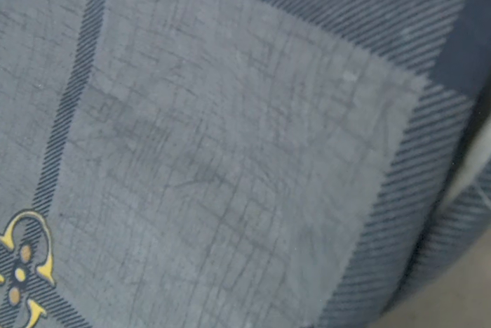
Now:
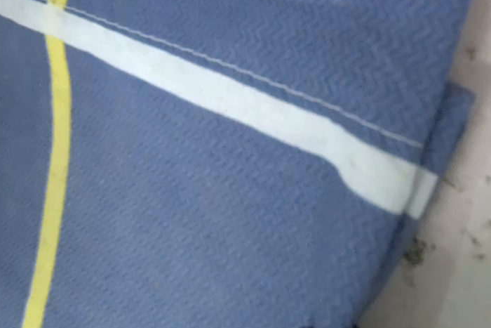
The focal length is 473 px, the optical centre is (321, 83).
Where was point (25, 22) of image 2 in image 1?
out of view
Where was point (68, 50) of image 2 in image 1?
out of view
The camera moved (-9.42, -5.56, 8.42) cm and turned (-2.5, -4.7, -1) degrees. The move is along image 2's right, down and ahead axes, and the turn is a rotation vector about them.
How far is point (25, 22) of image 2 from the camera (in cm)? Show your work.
In image 1: out of view, so can't triangulate
Depth by eye ≈ 14.6 cm
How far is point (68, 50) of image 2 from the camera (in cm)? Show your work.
In image 1: out of view, so can't triangulate
Depth by eye ≈ 13.5 cm
